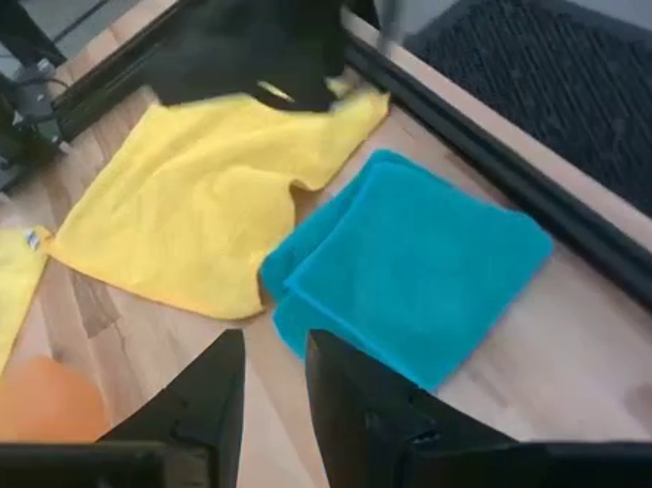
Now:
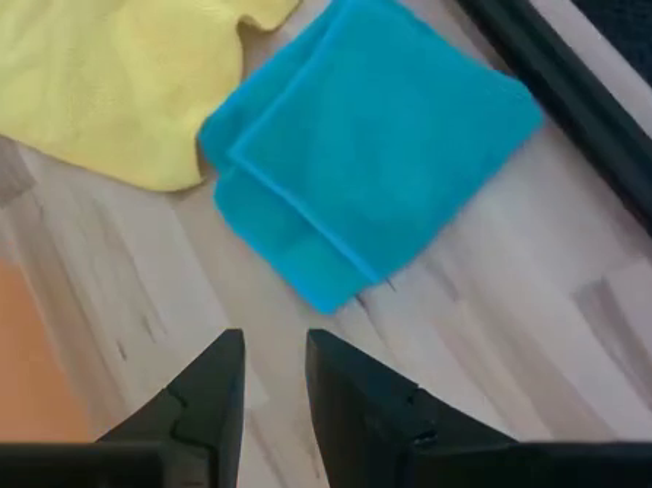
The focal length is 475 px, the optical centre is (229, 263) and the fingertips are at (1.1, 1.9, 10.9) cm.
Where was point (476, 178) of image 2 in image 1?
[503, 297]
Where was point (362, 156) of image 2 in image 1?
[400, 282]
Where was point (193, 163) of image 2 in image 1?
[254, 294]
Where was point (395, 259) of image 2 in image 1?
[441, 369]
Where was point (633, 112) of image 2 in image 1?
[636, 238]
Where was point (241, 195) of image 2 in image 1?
[297, 319]
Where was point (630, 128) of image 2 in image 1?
[635, 250]
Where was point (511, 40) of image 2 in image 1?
[518, 189]
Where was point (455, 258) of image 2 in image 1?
[498, 369]
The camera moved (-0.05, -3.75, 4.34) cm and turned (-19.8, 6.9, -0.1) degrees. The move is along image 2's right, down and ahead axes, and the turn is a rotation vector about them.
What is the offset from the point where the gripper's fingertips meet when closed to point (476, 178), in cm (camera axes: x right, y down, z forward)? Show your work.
Same point in image 1: (503, 297)
Lens distortion: small
Corrected for the turn = (503, 297) rotated by (19.8, -6.9, 0.1) degrees = (439, 133)
Parallax in y = 133 − 178 = -45 px
Pixels from centre = 133 − 263 = -130 px
Depth = (focal length × move down − pixels from centre × move ahead) / parallax = (475 × (-3.75) − (-130) × 4.34) / (-45) = (-1781.25 − (-564.2)) / (-45) = -1217.05 / (-45) = 27.0 cm
Right of the camera = (x − centre x) × depth / focal length = (476 − 229) × 27.0 / 475 = 14.0 cm
Down from the camera = (y − centre y) × depth / focal length = (178 − 263) × 27.0 / 475 = -4.8 cm
Offset = (right, down, depth) − fingertips = (14.0, -4.8, 27.0) − (1.1, 1.9, 10.9) = (12.9, -6.7, 16.1) cm
If I closed now, would that point be between the fingertips? no
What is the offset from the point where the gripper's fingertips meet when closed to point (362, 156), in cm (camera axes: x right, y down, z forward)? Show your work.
Same point in image 1: (400, 282)
Lens distortion: small
Corrected for the turn = (400, 282) rotated by (19.8, -6.9, 0.1) degrees = (344, 116)
Parallax in y = 116 − 156 = -40 px
Pixels from centre = 116 − 263 = -147 px
Depth = (focal length × move down − pixels from centre × move ahead) / parallax = (475 × (-3.75) − (-147) × 4.34) / (-40) = (-1781.25 − (-637.98)) / (-40) = -1143.27 / (-40) = 28.6 cm
Right of the camera = (x − centre x) × depth / focal length = (362 − 229) × 28.6 / 475 = 8.0 cm
Down from the camera = (y − centre y) × depth / focal length = (156 − 263) × 28.6 / 475 = -6.4 cm
Offset = (right, down, depth) − fingertips = (8.0, -6.4, 28.6) − (1.1, 1.9, 10.9) = (6.9, -8.3, 17.7) cm
If I closed now, would that point be between the fingertips? no
